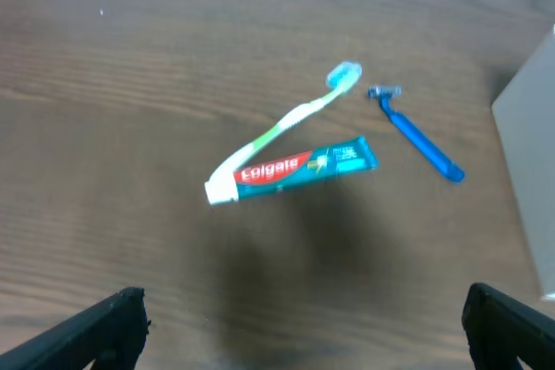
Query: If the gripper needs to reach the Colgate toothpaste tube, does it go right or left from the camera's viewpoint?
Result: right
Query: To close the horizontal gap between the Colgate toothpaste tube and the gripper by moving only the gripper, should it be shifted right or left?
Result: right
